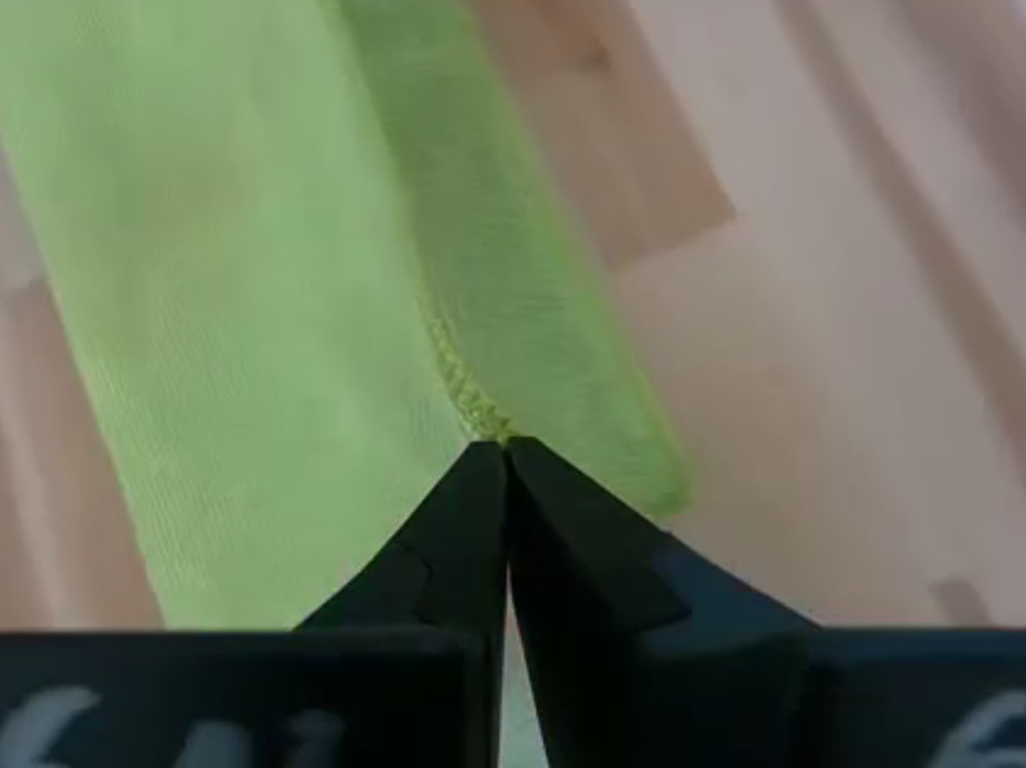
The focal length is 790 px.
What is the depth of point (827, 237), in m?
0.203
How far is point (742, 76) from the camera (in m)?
0.216
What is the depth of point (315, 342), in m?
0.221
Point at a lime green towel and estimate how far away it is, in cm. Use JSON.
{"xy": [335, 315], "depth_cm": 22.0}
